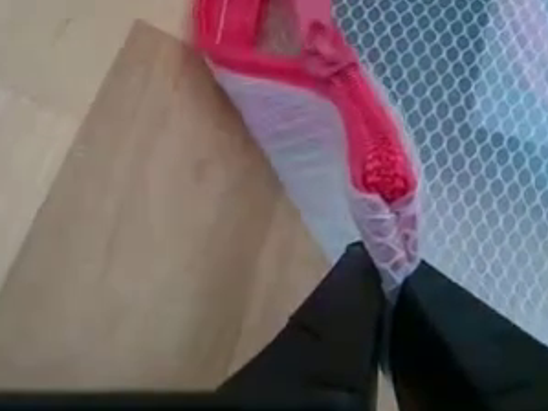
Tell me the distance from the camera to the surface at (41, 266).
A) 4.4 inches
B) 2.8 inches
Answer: A
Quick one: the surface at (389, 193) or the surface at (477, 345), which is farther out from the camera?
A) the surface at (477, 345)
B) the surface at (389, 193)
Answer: B
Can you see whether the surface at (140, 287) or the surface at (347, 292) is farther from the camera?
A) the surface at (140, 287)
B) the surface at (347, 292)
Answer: A
